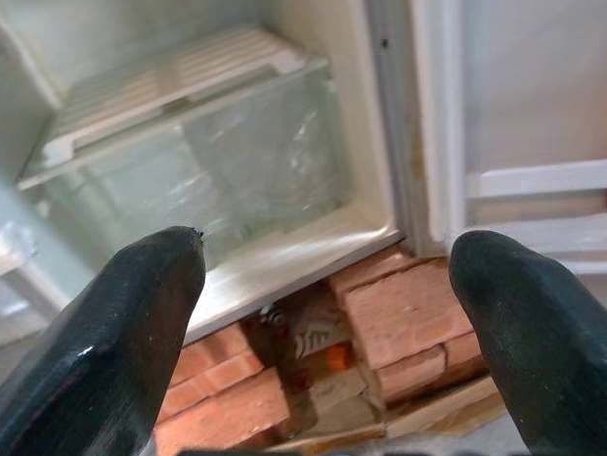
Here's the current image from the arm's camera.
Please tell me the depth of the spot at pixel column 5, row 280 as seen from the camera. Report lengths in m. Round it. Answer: 0.39 m
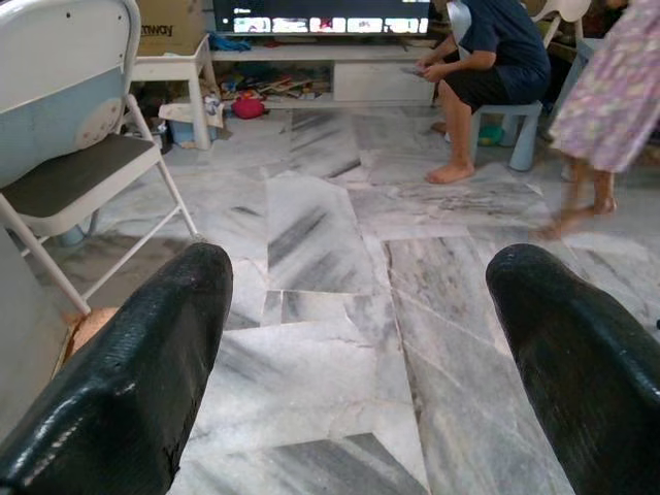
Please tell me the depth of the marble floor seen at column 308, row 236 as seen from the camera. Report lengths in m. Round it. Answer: 1.39 m
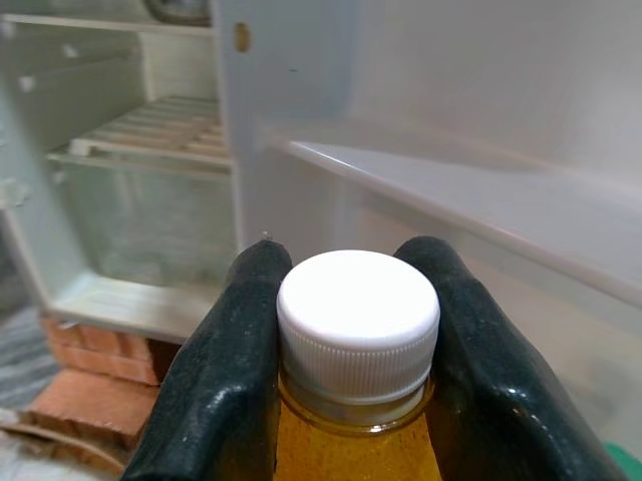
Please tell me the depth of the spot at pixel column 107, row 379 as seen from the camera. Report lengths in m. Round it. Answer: 0.73 m
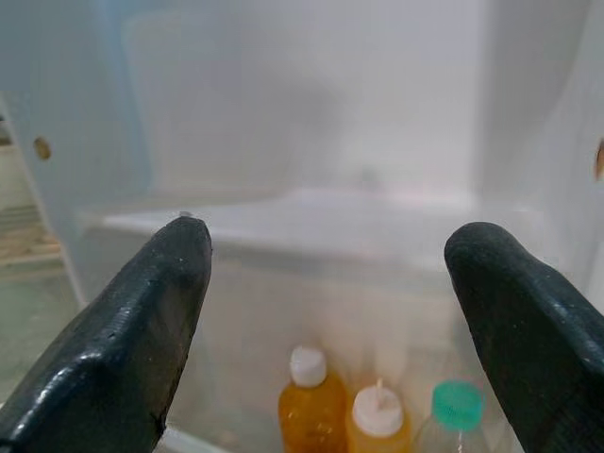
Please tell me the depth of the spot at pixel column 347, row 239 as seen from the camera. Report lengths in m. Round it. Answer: 0.22 m
